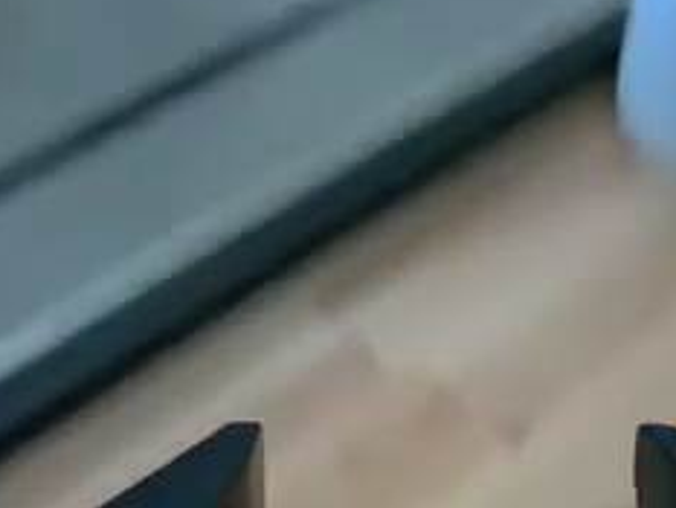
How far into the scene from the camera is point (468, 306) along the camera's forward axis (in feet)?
1.017

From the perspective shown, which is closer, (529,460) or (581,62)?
(529,460)

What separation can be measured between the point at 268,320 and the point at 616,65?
0.598ft

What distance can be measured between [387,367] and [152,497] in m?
0.216

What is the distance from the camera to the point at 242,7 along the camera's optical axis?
6.637 ft

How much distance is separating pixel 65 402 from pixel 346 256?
10.5cm

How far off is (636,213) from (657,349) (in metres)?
0.060

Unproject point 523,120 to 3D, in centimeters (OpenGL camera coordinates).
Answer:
(7.2, 5.2, -36.7)

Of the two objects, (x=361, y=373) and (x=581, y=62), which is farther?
(x=581, y=62)

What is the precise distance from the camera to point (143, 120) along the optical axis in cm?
180.0

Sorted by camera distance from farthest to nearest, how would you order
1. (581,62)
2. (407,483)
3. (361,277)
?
(581,62), (361,277), (407,483)

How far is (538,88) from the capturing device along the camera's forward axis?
0.367m

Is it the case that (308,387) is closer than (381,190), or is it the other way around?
(308,387)

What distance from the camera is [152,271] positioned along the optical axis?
0.316 meters

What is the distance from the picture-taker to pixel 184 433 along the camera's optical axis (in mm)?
287

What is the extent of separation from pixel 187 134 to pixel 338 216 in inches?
57.80

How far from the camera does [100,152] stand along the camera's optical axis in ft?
5.752

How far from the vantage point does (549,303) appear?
1.010ft

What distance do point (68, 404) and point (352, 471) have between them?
93mm

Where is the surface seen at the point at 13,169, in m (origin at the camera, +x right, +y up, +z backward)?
(-0.594, 0.152, -1.744)

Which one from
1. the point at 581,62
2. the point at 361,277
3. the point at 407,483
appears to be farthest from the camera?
the point at 581,62

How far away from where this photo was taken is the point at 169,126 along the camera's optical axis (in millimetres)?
1786

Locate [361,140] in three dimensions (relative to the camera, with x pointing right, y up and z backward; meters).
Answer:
(0.009, 0.041, -0.347)
